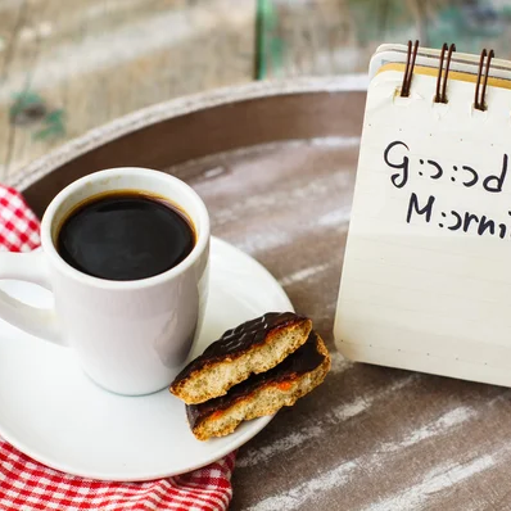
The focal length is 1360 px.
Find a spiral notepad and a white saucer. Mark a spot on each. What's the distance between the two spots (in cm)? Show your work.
Spiral notepad: pixel (465, 213), depth ≈ 50.2 cm
White saucer: pixel (98, 415), depth ≈ 50.7 cm
Gap across the image ≈ 15.5 cm
Depth gap = 50.7 - 50.2 = 0.5 cm
Distance = √(gap across the image² + depth gap²) = √(15.5² + 0.5²) = 15.5 cm
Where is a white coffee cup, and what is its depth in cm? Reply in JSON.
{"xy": [109, 308], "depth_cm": 47.5}
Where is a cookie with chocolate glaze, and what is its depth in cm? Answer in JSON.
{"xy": [262, 392], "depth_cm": 49.1}
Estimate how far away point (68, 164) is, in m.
0.601
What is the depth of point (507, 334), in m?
0.521
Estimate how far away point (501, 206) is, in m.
0.497
